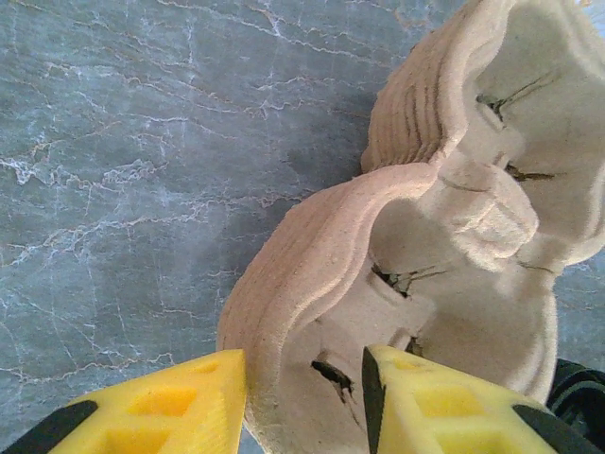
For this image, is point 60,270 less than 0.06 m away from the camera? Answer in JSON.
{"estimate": false}
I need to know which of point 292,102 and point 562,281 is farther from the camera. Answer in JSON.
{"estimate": "point 562,281"}
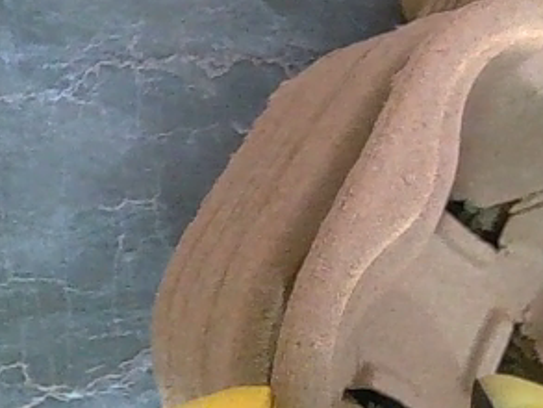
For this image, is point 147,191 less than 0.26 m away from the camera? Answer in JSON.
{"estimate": true}
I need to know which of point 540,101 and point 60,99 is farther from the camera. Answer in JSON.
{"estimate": "point 60,99"}
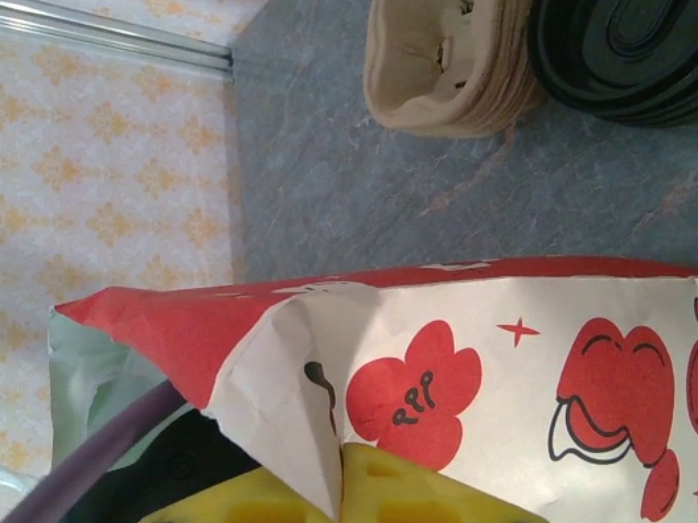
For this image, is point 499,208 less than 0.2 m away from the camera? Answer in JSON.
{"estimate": false}
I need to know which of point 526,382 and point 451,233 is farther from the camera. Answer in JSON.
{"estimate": "point 451,233"}
